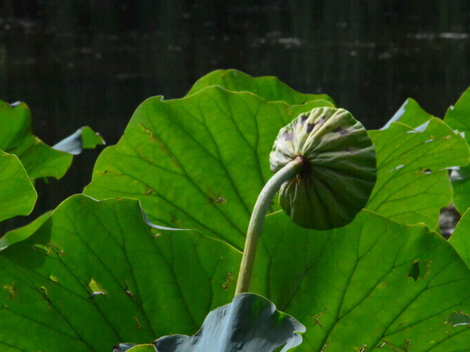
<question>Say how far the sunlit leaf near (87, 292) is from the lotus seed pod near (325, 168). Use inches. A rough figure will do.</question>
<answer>10in</answer>
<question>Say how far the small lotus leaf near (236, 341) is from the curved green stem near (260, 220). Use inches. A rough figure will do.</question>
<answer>4in</answer>
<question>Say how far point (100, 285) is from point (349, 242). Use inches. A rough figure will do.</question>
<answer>9in</answer>
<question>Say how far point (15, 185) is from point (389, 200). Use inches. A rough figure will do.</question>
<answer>19in</answer>
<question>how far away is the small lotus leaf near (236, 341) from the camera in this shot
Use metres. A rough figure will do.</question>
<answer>0.89m</answer>
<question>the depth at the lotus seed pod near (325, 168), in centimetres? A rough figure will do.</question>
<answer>96cm</answer>
